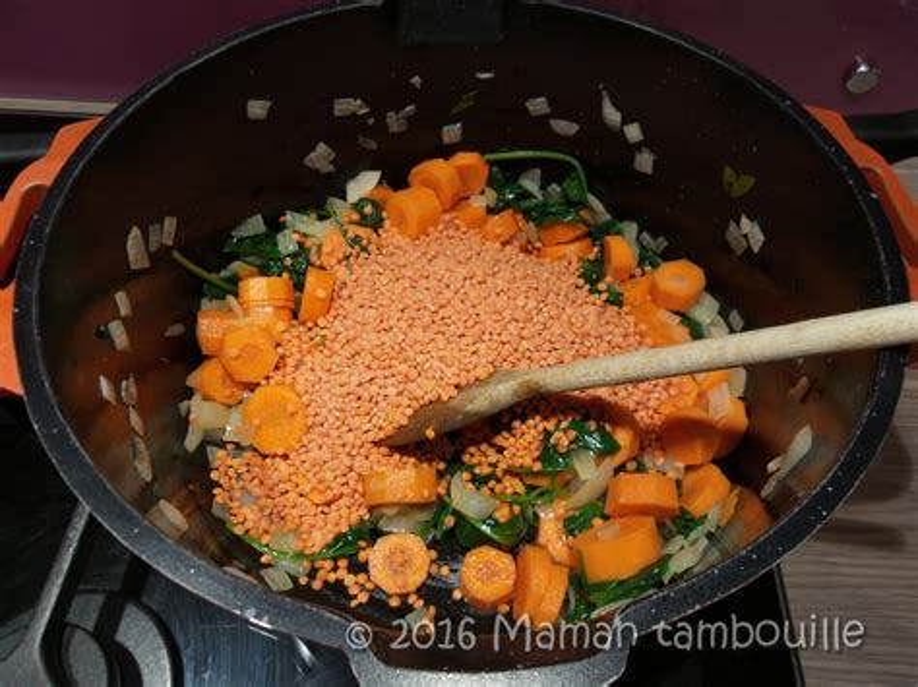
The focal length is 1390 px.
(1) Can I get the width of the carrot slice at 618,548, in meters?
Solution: 0.019 m
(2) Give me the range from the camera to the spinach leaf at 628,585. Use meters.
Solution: 0.464 m
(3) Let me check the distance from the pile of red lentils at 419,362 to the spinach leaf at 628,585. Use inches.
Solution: 4.1 in
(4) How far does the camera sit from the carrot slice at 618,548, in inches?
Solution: 18.1 in
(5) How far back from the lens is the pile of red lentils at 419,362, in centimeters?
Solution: 48.6 cm
